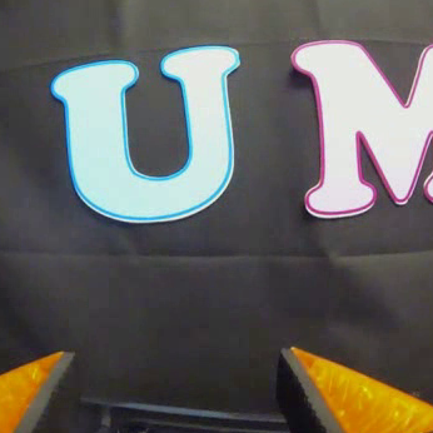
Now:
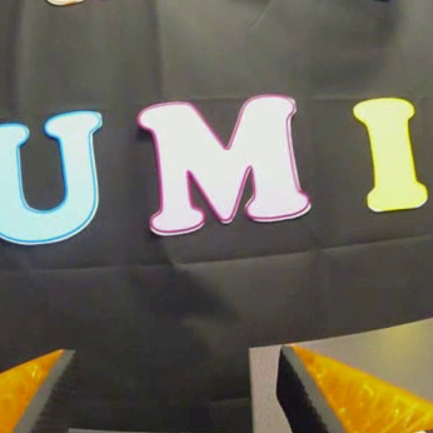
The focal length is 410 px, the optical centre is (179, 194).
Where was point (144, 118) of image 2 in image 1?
[300, 57]
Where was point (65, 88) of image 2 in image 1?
[186, 18]
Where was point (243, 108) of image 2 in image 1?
[422, 56]
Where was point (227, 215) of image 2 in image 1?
[402, 195]
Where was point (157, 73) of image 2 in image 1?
[310, 3]
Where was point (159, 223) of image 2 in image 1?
[317, 201]
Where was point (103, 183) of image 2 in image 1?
[240, 143]
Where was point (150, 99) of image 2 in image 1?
[306, 35]
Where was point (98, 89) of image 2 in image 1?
[231, 21]
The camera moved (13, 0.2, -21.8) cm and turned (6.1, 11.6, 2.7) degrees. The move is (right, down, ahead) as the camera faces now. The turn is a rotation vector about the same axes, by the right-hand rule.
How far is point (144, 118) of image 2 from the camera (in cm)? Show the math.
In image 1: (300, 57)
Lens distortion: too large to triangulate
Depth ≈ 88.8 cm
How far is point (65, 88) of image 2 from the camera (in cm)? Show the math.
In image 1: (186, 18)
Lens distortion: too large to triangulate
Depth ≈ 89.7 cm
